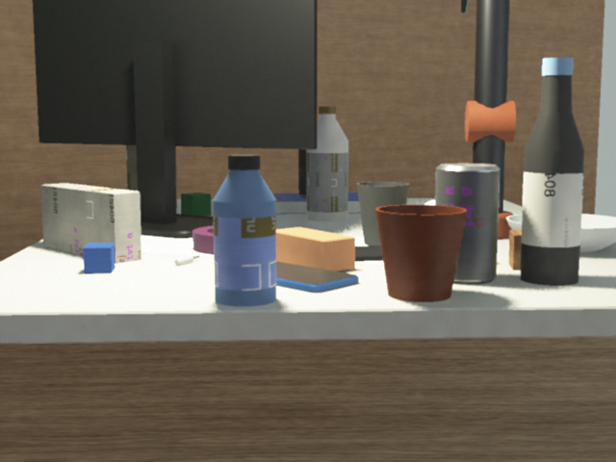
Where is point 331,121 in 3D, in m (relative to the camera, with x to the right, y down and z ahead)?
(0.039, -0.179, 1.348)

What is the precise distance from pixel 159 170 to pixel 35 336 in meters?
0.529

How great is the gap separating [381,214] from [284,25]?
1.476ft

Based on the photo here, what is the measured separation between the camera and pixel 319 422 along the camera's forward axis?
8.831ft

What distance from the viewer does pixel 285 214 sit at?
1453 millimetres

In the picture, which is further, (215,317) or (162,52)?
(162,52)

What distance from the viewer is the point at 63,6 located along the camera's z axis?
132.7 cm

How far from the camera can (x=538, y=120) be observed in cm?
84.6

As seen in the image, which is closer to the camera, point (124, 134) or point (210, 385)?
point (124, 134)

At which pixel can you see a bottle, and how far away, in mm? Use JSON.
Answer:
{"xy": [552, 185], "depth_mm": 830}

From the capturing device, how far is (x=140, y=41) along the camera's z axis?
4.115 feet

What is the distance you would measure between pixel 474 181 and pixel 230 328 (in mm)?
290

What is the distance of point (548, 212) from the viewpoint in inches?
32.89

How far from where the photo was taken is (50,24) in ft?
4.417

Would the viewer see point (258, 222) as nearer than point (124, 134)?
Yes

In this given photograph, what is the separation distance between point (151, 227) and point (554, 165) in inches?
24.06

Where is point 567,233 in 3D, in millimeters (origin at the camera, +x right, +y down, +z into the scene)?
(265, 2, 837)

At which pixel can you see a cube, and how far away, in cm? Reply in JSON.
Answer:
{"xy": [99, 258], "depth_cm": 90.6}

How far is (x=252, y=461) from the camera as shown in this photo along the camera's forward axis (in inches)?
93.95
